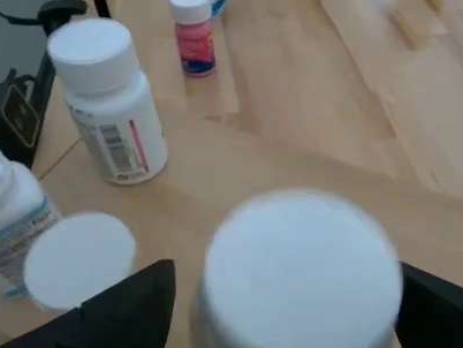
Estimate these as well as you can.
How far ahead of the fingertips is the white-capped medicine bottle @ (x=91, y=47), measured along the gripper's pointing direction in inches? 5 in.
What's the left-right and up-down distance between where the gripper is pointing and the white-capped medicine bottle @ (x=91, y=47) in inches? Left: 4 in and up: 3 in.
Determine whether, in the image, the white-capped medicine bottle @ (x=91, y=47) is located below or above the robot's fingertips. Above.
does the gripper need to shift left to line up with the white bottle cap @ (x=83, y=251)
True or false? True.
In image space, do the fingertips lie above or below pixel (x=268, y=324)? Above.
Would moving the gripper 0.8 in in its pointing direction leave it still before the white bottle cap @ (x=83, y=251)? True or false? True.
